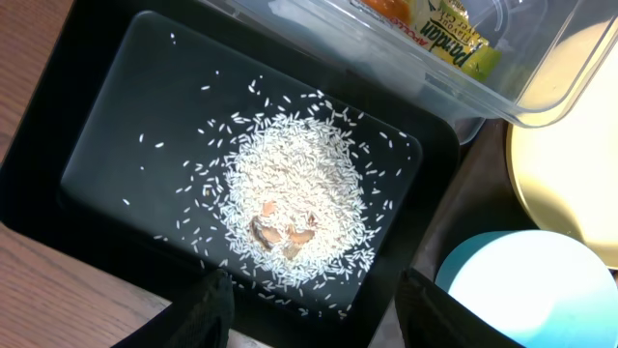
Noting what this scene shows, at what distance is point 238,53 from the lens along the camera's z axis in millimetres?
239

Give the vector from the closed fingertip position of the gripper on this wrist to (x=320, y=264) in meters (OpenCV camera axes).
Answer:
(0.008, 0.037, 0.151)

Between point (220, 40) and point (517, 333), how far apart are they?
1.069 feet

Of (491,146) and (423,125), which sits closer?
(423,125)

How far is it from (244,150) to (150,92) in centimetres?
8.5

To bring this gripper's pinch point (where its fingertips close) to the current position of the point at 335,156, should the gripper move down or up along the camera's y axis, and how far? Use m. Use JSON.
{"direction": "up", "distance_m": 0.048}

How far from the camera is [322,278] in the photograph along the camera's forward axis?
0.25m

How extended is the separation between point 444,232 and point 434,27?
156 millimetres

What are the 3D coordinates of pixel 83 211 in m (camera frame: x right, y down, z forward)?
(-0.178, 0.028, 0.243)

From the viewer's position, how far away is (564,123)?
0.802ft

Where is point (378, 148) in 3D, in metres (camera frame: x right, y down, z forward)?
(0.052, -0.021, 0.245)

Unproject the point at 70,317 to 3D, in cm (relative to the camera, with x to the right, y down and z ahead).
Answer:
(-19.2, 11.4, 24.8)

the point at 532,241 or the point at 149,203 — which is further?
the point at 149,203

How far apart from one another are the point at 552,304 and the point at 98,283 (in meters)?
0.36

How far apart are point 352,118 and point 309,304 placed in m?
0.15

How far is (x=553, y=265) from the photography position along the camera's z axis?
0.753 feet

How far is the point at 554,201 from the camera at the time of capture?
0.811 feet

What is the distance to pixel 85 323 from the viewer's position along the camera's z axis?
24.8 cm

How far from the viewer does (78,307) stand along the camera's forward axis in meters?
0.25

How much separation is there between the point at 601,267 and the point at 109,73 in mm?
373

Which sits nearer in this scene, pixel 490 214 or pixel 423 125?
pixel 423 125

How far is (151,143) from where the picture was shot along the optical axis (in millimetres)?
241

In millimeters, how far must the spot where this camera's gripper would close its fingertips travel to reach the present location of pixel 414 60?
122

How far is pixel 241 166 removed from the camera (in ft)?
0.79

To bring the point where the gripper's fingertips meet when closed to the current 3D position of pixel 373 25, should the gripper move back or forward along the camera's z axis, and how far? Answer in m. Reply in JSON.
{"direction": "forward", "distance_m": 0.050}
